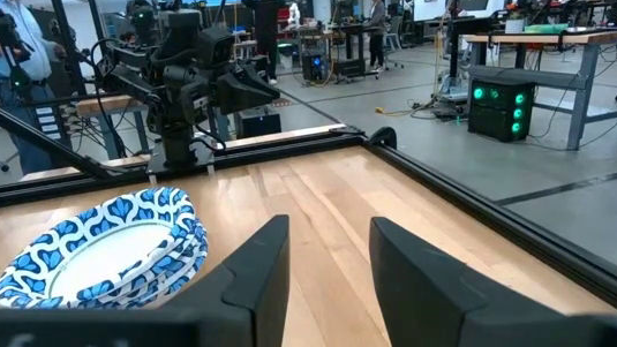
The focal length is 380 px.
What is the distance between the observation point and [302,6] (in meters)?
4.823

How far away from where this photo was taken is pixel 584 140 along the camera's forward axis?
304.5 centimetres

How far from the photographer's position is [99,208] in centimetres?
41.7

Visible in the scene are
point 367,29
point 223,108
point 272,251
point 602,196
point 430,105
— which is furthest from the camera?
point 367,29

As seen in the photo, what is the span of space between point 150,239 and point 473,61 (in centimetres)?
386.6

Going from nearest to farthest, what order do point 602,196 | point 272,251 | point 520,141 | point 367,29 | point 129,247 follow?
1. point 272,251
2. point 129,247
3. point 602,196
4. point 520,141
5. point 367,29

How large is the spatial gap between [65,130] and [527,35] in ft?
9.559

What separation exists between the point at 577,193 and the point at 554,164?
475 mm

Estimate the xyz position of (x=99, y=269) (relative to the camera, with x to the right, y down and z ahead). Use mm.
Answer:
(-227, 104, 388)

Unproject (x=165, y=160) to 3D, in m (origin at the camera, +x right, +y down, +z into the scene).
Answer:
(-0.282, -0.025, 0.713)

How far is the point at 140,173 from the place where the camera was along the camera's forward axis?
683 mm

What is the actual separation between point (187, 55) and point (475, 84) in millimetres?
3388

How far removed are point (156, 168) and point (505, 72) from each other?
11.018ft

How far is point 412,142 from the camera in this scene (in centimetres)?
339.0

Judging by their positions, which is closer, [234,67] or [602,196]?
[234,67]

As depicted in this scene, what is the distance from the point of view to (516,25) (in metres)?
2.852

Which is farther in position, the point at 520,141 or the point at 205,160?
the point at 520,141

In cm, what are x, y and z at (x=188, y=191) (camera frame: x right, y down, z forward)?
(-21.2, 3.3, 64.2)

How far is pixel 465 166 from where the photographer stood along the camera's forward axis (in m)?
2.729

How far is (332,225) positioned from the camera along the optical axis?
0.495 metres

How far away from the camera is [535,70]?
3.054 m

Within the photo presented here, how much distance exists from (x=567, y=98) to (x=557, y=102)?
18.7cm

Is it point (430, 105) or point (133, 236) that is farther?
point (430, 105)
